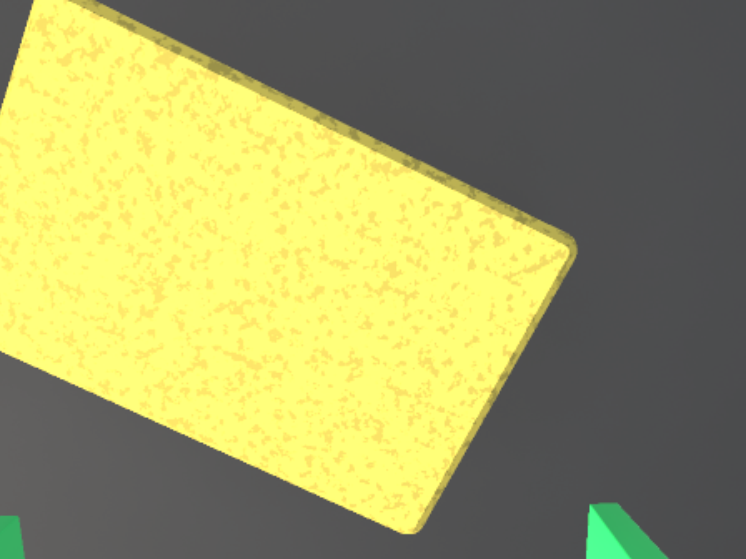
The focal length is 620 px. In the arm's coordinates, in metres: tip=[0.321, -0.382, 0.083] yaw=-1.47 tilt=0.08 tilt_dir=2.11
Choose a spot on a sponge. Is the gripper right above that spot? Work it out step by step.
Sponge: pixel (245, 265)
Where the gripper would land: (338, 428)
Gap right in the image: about -0.012 m
Gap up in the image: about 0.050 m
Image right, in the arm's axes = (cos(yaw), sin(yaw)) = (cos(-1.47), sin(-1.47)) = (0.101, -0.995)
Image up, in the arm's axes = (-sin(yaw), cos(yaw)) = (0.995, 0.101)
Move = gap right * image right + gap up * image up = -0.012 * (0.101, -0.995) + 0.050 * (0.995, 0.101) = (0.049, 0.017) m
Target = tip + move = (0.321, -0.382) + (0.049, 0.017) = (0.370, -0.365) m
Length of the move = sqrt(0.049^2 + 0.017^2) = 0.052 m
Lined up (within 0.02 m)? 0.052 >= 0.02, so no
